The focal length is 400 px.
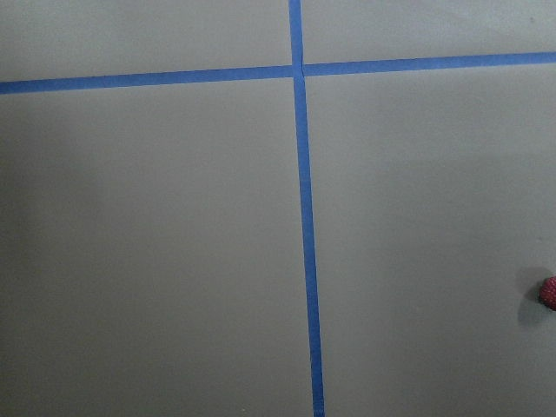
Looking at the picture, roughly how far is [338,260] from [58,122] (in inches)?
10.43

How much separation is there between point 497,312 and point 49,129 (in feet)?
1.376

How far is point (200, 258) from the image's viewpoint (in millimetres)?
349

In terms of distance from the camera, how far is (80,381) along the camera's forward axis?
0.353 metres

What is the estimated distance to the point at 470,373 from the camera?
36.3cm

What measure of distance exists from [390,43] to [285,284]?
225 mm

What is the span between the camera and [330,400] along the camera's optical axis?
14.19 inches

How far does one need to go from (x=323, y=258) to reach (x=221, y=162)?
122 millimetres

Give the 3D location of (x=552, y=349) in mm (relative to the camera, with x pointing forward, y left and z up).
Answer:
(364, -249, -126)

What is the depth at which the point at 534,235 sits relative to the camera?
35.7 cm

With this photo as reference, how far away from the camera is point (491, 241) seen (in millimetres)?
356

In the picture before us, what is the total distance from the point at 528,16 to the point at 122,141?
364 millimetres

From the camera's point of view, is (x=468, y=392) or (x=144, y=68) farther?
(x=468, y=392)

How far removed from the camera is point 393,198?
35.1 centimetres

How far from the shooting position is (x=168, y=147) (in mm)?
343

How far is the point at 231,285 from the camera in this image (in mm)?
352

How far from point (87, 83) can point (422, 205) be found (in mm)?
304

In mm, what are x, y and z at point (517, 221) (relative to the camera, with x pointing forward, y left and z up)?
(356, -211, -9)

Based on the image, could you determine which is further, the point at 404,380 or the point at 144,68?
the point at 404,380

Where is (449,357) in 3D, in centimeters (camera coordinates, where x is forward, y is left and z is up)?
(36.1, -15.3, -13.1)
